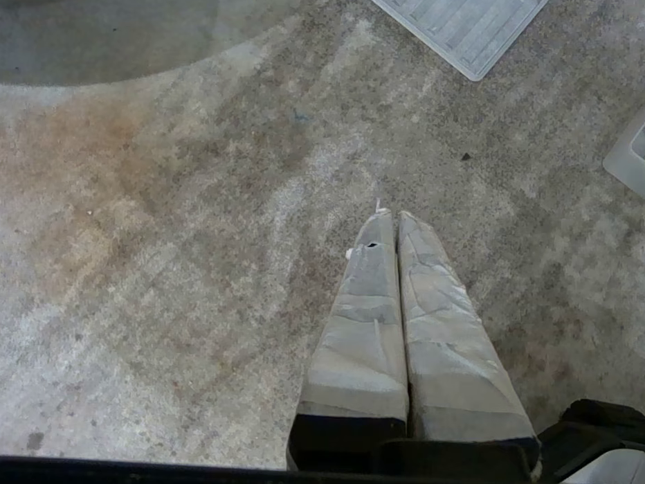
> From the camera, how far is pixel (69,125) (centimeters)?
Approximately 63.5 cm.
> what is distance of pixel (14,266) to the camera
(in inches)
Pixel (14,266) sits about 24.1 in away.
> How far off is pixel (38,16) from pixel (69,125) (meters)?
~0.167 m
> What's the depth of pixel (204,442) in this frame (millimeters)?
Somewhere near 579 mm.
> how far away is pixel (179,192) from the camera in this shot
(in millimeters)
Looks like 621 mm.
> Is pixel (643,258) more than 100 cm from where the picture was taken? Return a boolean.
False
